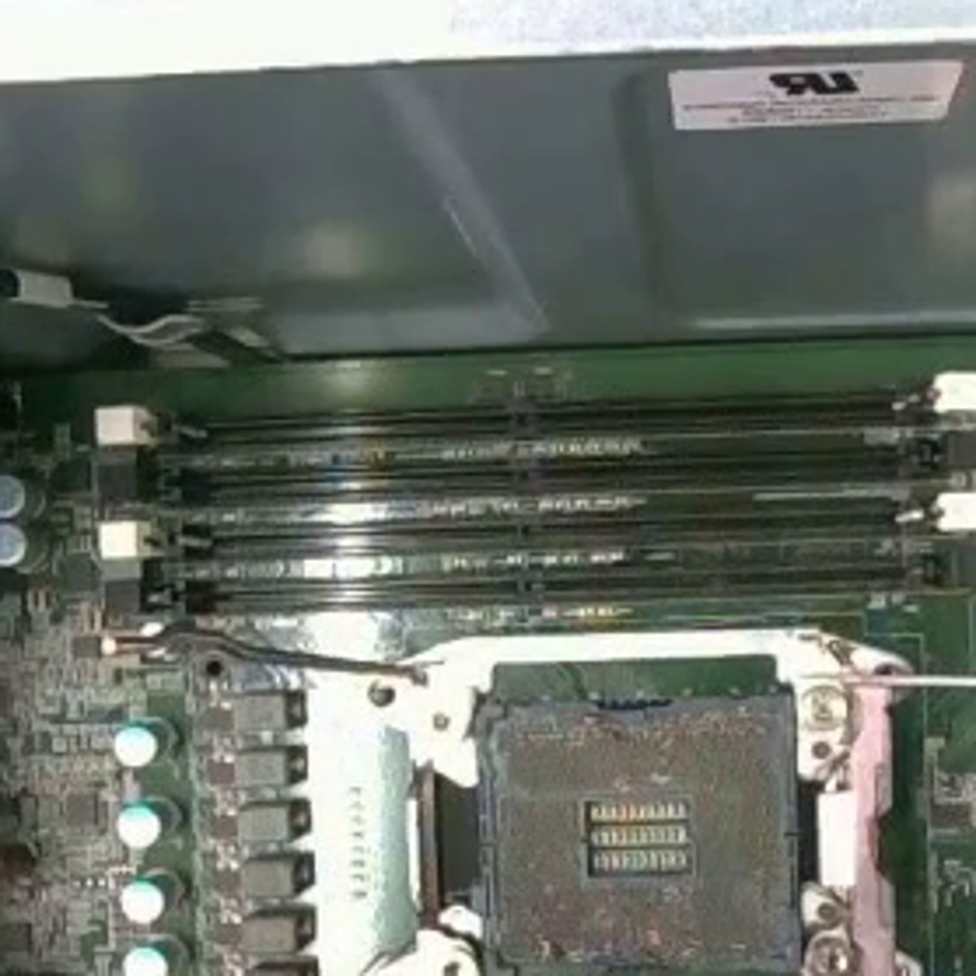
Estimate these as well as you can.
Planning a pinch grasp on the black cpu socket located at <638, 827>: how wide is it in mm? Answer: ~58 mm
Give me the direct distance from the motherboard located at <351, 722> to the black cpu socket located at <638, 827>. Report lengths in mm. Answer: ~58 mm
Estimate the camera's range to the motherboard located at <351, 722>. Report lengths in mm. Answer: ~261 mm
